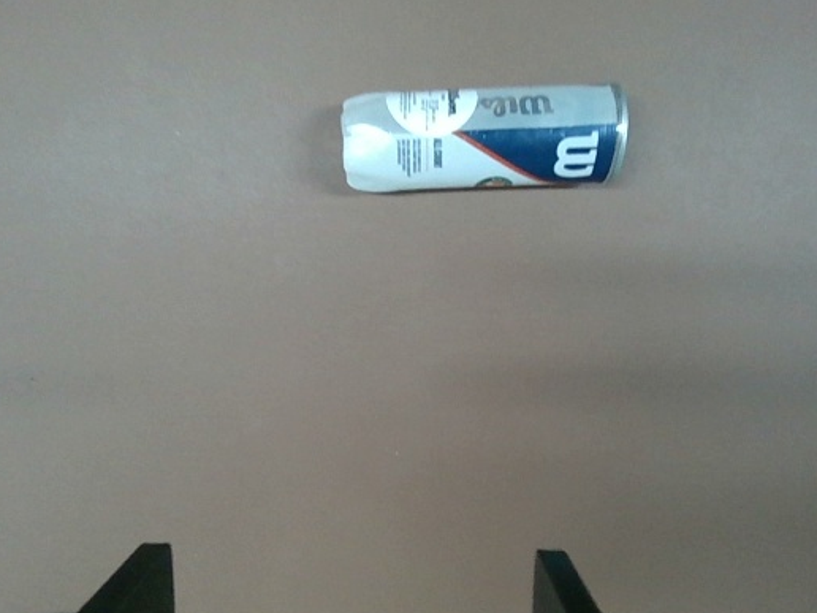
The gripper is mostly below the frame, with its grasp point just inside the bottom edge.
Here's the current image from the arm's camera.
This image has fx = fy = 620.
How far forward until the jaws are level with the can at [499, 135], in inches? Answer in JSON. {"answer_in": 12.1}
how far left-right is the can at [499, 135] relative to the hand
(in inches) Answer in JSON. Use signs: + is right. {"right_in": 3.5}
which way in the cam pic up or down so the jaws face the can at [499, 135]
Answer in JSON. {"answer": "up"}
